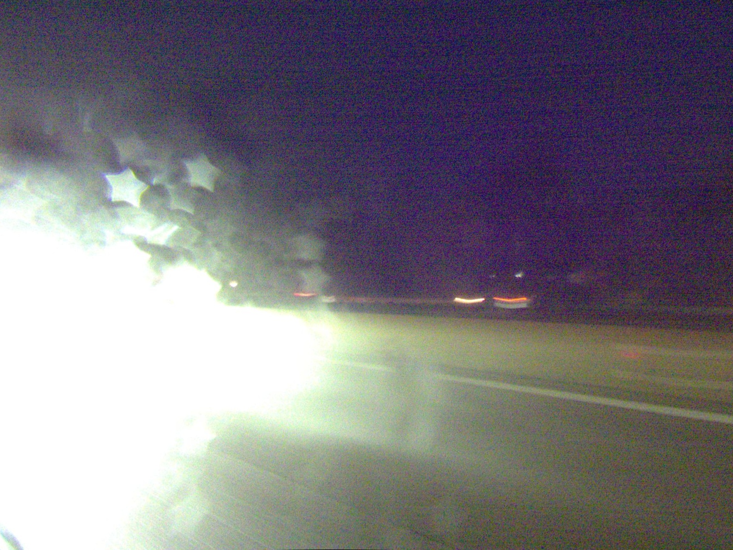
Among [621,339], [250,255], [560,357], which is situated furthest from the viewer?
[560,357]

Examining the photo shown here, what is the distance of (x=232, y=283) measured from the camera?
73.1 meters

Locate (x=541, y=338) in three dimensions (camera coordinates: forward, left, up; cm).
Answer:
(689, -256, -90)

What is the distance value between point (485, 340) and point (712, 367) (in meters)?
2.81

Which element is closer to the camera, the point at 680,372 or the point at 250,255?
the point at 250,255

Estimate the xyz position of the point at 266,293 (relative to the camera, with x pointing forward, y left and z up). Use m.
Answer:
(42.58, 9.42, -1.66)

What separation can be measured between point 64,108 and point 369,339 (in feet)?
26.2

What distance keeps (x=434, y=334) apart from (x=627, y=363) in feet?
9.33

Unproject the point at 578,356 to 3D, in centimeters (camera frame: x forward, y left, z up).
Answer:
(655, -294, -110)

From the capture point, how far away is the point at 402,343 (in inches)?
331

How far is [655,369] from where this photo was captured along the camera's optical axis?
6007mm

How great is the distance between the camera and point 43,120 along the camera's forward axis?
3.33 feet

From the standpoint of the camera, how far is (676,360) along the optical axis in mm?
5894

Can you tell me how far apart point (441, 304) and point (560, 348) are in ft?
15.2

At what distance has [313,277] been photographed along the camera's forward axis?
36024 millimetres

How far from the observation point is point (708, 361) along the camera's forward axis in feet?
18.8

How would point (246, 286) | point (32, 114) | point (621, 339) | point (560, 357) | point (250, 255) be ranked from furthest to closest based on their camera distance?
point (246, 286)
point (560, 357)
point (621, 339)
point (250, 255)
point (32, 114)

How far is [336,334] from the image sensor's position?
369 inches

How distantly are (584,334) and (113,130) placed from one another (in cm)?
661

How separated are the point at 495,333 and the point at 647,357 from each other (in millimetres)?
2015

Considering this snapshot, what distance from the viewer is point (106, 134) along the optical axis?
47.2 inches

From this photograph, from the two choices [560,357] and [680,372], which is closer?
[680,372]

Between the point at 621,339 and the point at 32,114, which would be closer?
the point at 32,114
